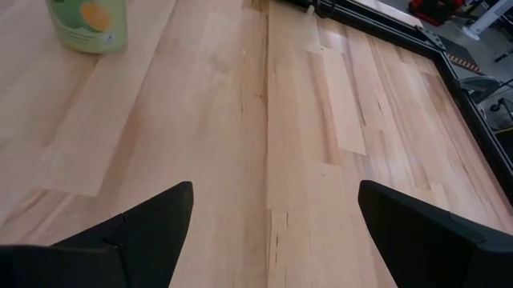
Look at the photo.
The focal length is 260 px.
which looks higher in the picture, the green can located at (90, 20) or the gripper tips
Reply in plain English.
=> The green can located at (90, 20) is higher in the picture.
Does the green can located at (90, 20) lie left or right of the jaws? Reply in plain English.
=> The side of the gripper that the green can located at (90, 20) is on is the left.
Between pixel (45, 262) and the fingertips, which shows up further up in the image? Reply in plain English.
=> The fingertips are further up in the image.
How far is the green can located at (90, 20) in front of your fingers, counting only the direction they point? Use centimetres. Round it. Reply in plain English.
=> Along where the gripper points, the separation between its tips and the green can located at (90, 20) is 16 centimetres.
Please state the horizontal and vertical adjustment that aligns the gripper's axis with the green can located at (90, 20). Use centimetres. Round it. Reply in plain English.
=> In the gripper frame, pointing the fingers straight at the green can located at (90, 20) calls for a shift of 16 centimetres to the left and 8 centimetres up.
